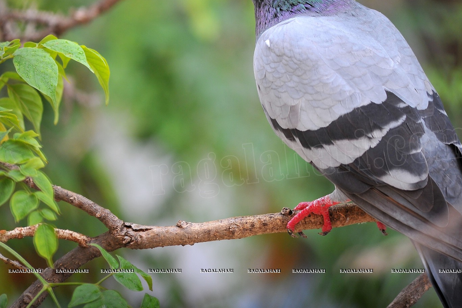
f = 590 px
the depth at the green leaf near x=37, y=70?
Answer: It's 13.6 in away.
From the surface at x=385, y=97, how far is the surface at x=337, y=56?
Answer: I'd say 1.8 in.
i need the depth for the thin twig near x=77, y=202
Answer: It's about 15.6 in away.
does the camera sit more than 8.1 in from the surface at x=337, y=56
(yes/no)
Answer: Yes
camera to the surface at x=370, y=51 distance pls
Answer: Estimated at 16.7 in.
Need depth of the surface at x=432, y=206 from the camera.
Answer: 14.9 in, roughly.
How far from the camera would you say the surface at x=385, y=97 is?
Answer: Somewhere near 15.9 in.
